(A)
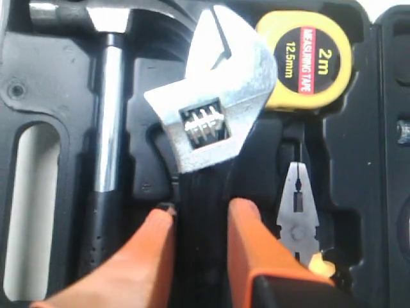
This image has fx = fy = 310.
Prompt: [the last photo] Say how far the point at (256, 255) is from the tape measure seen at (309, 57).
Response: 0.133m.

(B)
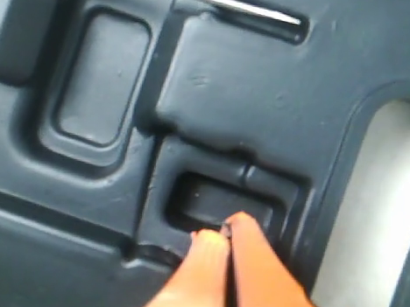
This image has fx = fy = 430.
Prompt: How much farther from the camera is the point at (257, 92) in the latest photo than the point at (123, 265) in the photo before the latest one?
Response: 0.033m.

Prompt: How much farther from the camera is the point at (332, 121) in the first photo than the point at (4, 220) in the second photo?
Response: 0.066m.

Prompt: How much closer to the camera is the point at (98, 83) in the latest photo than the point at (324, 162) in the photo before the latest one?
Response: 0.065m.

